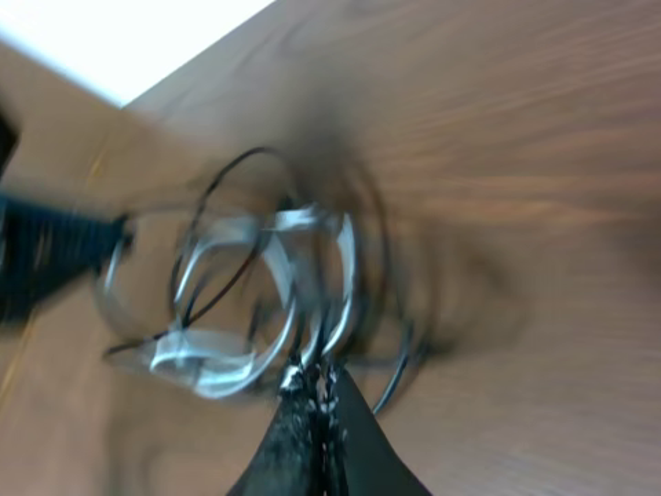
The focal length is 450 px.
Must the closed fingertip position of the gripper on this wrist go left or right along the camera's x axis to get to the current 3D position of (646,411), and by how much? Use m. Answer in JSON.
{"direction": "right", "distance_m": 0.127}

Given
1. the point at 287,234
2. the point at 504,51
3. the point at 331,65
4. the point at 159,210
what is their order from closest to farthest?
the point at 504,51 → the point at 287,234 → the point at 331,65 → the point at 159,210

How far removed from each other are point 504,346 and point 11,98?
950mm

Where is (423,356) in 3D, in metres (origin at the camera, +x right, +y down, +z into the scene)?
(0.051, 0.059, 0.249)

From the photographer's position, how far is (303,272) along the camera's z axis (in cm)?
34.0

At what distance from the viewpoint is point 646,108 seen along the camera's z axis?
218 mm

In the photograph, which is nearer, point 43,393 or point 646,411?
point 646,411

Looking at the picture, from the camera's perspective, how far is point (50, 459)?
0.55 metres

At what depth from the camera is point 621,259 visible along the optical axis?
20.2cm

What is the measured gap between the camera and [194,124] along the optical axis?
1.993 feet

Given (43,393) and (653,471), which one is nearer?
(653,471)

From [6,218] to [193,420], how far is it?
0.23 metres

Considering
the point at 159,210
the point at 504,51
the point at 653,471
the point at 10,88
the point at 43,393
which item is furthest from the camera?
the point at 10,88

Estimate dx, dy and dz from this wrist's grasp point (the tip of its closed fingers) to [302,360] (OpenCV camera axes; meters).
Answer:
(-0.014, 0.043, 0.213)

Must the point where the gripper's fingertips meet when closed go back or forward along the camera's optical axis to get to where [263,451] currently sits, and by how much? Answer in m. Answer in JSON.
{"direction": "back", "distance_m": 0.028}

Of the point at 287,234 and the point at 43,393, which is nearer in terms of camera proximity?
the point at 287,234

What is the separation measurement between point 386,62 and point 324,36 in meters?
0.12

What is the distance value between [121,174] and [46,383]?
0.36 m

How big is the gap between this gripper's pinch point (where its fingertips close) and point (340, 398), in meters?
0.02

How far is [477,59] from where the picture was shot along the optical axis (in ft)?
0.99

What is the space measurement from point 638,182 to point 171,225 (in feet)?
1.55

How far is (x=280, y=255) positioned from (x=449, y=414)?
189 mm

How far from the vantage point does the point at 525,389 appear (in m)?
0.21

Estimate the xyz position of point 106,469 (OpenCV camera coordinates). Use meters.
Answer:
(-0.229, 0.226, 0.442)

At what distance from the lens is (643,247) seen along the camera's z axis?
0.20 meters

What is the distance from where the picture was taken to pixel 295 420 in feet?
0.25

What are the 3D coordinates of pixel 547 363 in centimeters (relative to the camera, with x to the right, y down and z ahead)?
(9.7, 5.2, 20.7)
